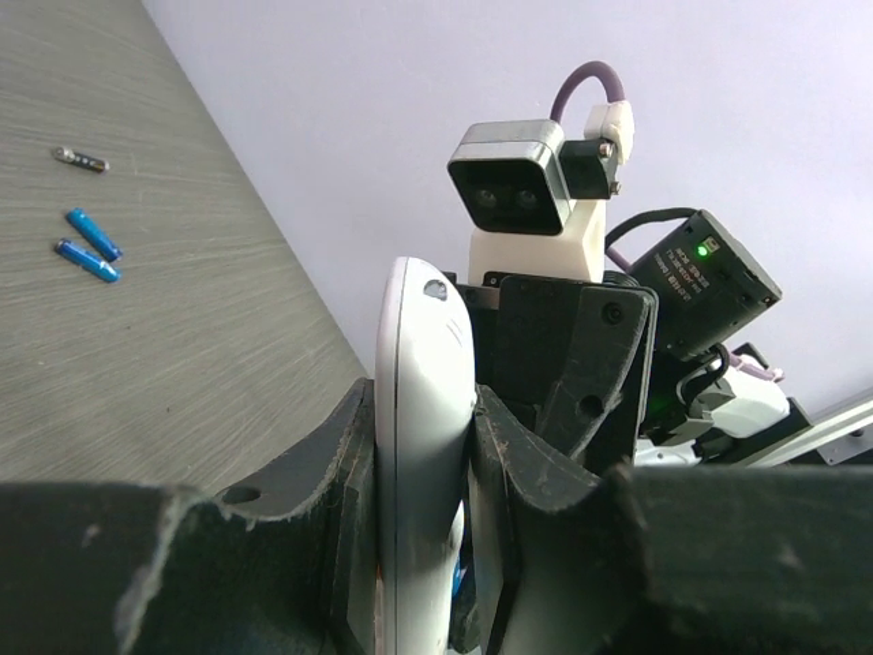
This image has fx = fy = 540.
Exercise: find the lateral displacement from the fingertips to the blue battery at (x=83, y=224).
247 millimetres left

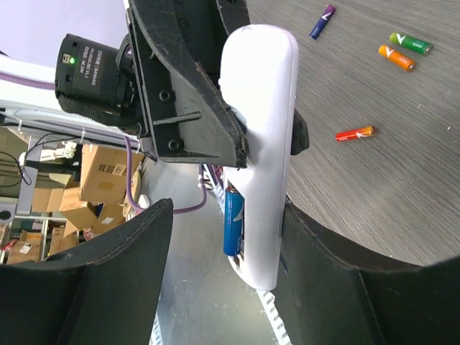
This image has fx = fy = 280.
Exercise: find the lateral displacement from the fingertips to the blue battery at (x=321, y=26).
121 millimetres right

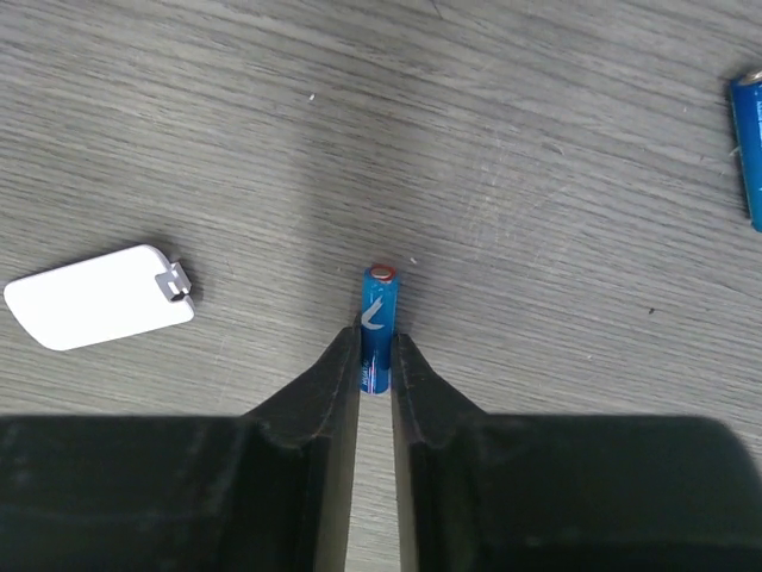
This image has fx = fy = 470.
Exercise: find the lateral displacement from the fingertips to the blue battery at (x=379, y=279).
2 millimetres right

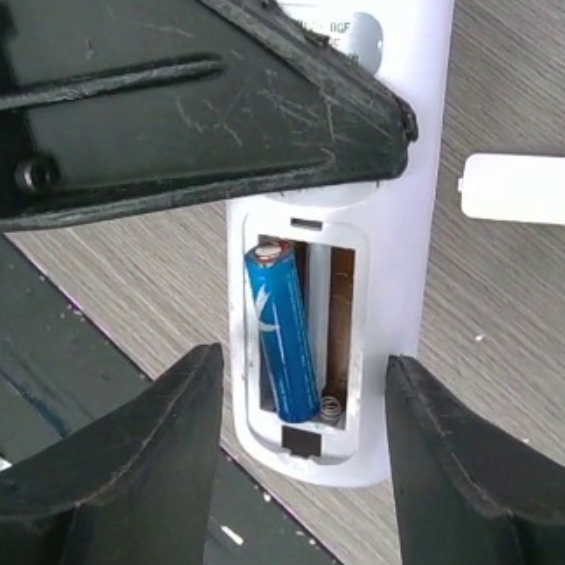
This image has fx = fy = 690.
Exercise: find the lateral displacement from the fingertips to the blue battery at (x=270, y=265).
6 millimetres left

